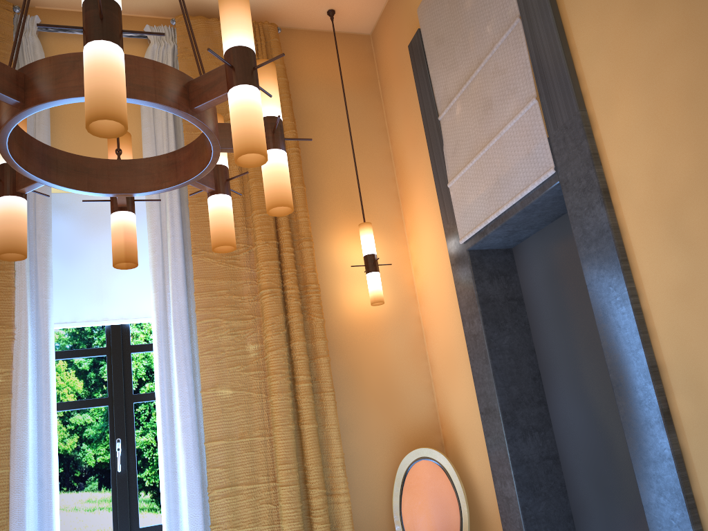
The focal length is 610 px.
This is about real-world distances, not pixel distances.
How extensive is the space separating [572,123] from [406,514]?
2.30 metres

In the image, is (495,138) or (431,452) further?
(431,452)

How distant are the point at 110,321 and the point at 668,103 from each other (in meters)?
3.13

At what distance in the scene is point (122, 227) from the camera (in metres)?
2.22

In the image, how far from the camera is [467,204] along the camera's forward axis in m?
3.34

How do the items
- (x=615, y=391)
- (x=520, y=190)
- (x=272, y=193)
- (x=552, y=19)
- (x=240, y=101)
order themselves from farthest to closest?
(x=520, y=190), (x=552, y=19), (x=615, y=391), (x=272, y=193), (x=240, y=101)

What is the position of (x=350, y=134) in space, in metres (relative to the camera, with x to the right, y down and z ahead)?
(-0.02, -0.97, 4.11)

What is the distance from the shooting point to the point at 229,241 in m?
2.18

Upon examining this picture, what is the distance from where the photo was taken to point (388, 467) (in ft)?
12.2

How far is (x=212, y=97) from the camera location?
5.48 feet

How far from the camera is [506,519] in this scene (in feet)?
10.4

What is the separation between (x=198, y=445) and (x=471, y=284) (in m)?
1.72

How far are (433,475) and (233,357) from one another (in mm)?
1342

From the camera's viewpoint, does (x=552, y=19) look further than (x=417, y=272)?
No

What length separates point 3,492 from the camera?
297cm

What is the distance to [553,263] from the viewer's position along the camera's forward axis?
3146 millimetres

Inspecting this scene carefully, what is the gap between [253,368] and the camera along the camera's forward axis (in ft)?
11.6

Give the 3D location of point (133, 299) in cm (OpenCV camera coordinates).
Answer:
(-136, 13, 379)

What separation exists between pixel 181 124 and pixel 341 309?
1568 mm

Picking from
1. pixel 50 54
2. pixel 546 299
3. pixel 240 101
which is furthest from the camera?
pixel 50 54

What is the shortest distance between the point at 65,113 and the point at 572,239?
121 inches

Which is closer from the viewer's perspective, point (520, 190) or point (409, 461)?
point (520, 190)

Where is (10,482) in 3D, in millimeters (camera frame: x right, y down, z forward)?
(-1680, 996, 2993)
